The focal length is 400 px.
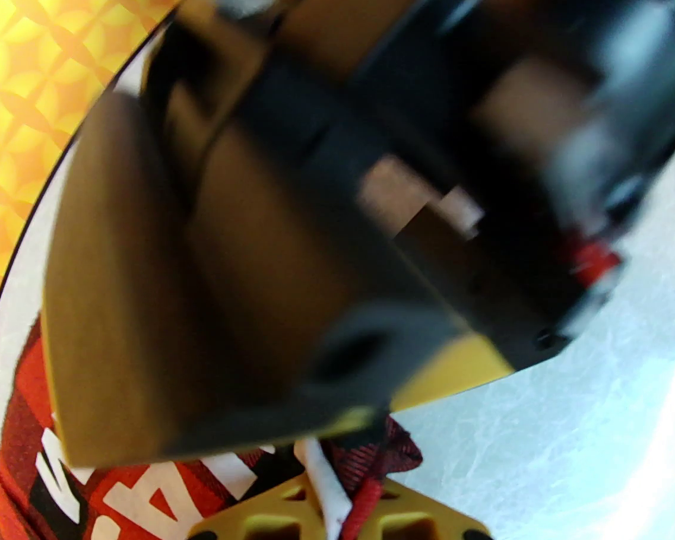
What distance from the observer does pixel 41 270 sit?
0.762 ft

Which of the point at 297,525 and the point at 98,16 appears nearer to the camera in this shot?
the point at 297,525

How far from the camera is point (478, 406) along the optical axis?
0.134 meters

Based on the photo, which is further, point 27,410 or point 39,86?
point 39,86

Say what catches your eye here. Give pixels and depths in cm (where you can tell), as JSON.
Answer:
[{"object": "shirt", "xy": [127, 511], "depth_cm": 15.5}, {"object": "blurred dark mass", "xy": [305, 202]}]

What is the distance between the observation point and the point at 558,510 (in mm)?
110

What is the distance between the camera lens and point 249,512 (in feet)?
0.212

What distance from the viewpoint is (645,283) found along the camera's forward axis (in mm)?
125

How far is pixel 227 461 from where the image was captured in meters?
0.152

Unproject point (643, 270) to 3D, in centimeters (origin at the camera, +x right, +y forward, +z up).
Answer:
(12.9, 12.7, 0.1)

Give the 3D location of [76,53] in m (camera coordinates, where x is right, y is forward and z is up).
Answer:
(-0.240, 0.257, 0.204)

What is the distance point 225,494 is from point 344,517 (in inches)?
4.30

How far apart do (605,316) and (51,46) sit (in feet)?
1.422

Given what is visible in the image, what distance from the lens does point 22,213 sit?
27.2 centimetres

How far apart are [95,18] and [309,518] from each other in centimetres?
41.0

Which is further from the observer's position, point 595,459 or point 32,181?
point 32,181

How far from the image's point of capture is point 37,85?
0.236m
